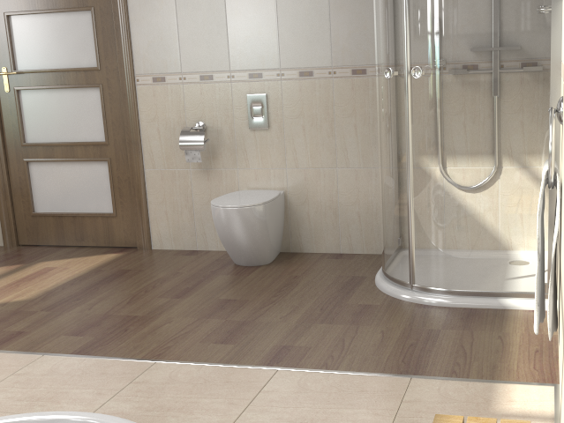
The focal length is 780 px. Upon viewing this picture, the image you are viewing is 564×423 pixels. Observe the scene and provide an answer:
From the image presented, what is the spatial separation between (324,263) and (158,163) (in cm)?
122

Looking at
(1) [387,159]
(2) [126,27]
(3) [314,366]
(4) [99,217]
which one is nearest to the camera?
(3) [314,366]

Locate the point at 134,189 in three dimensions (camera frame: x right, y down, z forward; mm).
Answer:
(-899, -137, 4889)

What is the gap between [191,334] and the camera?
3352 mm

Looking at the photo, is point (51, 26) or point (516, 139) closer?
point (516, 139)

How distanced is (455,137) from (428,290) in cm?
72

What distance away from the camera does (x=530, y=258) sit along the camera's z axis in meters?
3.34

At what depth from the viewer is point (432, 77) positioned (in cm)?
334

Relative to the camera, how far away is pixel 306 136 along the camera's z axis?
14.7 feet

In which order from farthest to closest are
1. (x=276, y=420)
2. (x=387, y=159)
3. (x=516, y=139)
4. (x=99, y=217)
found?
(x=99, y=217) → (x=387, y=159) → (x=516, y=139) → (x=276, y=420)

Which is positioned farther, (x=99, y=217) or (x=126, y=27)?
(x=99, y=217)

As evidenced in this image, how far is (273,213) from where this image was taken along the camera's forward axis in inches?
169

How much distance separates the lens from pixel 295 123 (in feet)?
14.7

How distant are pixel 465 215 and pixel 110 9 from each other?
2547 millimetres

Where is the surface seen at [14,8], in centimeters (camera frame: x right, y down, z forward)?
(-162, -123, 493)

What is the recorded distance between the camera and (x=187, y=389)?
2790 mm

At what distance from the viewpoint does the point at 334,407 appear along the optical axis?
8.38 ft

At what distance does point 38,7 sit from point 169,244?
1.63 meters

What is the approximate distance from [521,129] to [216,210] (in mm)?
1693

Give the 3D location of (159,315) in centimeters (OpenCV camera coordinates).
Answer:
(-56, 48, 363)

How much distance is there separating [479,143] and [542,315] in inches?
32.3

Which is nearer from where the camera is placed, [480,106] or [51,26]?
[480,106]

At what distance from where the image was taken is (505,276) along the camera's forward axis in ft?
11.1
